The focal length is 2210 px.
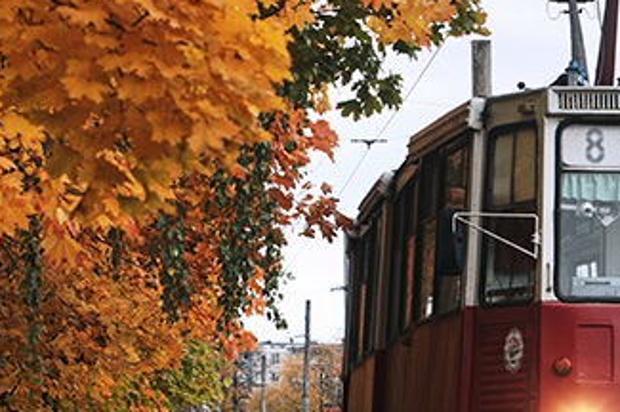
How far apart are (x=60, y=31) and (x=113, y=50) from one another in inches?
10.5

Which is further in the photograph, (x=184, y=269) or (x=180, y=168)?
(x=184, y=269)

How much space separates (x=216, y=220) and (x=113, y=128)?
10.6m

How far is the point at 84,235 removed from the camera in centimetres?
2207

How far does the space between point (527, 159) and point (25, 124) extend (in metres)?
6.19

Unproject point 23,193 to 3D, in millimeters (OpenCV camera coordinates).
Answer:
(-2075, -90, 15997)

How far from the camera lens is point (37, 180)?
16.3 m

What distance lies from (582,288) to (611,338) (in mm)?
427

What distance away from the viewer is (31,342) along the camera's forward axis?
70.6 feet

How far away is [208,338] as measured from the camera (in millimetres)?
34230

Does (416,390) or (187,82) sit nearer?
(187,82)

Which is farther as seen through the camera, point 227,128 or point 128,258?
point 128,258

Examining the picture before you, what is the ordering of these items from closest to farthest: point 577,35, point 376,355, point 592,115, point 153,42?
1. point 153,42
2. point 592,115
3. point 376,355
4. point 577,35

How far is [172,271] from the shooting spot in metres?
19.1

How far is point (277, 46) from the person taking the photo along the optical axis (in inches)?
366

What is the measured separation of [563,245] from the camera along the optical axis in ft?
53.2

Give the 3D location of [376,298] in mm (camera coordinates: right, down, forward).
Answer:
(632, 877, 20943)

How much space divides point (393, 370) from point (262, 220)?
2.12m

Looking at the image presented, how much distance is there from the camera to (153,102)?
9161mm

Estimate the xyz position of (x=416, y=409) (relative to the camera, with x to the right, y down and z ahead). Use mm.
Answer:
(875, 1665, 18107)

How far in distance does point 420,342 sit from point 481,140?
2.11 meters

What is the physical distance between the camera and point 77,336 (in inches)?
1062

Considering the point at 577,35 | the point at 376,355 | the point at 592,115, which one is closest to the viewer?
the point at 592,115
